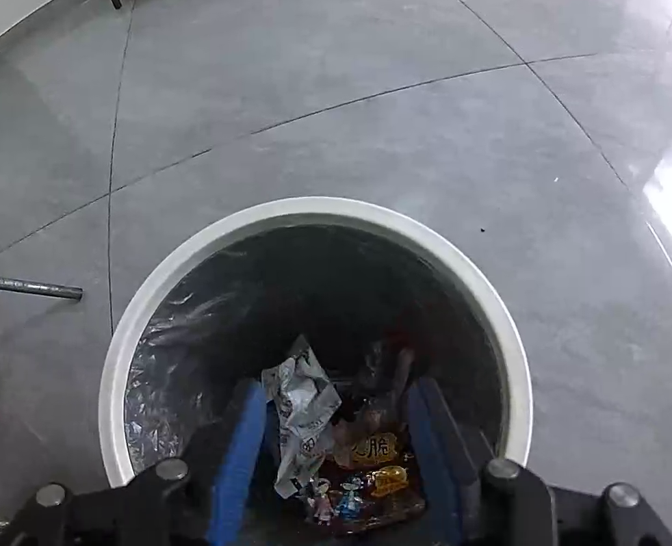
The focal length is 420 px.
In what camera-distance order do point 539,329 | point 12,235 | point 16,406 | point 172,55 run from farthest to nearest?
point 172,55, point 12,235, point 16,406, point 539,329

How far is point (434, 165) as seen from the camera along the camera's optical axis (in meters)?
0.565

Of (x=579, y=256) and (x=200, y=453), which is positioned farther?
(x=579, y=256)

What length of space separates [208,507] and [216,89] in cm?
77.3

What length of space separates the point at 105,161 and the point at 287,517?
2.222ft

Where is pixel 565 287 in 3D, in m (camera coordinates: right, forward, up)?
(0.283, 0.464, -0.016)

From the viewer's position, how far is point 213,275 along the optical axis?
26.5cm

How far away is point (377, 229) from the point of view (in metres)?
0.243

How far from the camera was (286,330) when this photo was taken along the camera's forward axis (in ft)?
1.134

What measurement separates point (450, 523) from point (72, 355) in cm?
60.9

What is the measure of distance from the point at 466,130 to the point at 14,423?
2.741 ft

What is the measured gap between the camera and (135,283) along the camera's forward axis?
55.0 cm

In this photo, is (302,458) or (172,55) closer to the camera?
(302,458)

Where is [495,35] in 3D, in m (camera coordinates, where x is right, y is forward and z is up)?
(0.311, 0.687, 0.466)

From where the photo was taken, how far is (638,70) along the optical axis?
620 millimetres

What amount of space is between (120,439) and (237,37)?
84.0 cm

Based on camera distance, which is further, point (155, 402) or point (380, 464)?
point (380, 464)

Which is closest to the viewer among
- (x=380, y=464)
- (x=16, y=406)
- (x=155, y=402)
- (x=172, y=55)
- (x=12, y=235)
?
(x=155, y=402)

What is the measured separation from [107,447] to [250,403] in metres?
0.160

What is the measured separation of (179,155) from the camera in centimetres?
64.5

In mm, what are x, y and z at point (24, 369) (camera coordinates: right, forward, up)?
(-493, 517, -150)

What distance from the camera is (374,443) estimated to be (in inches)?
11.98

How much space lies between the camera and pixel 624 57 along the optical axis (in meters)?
0.640
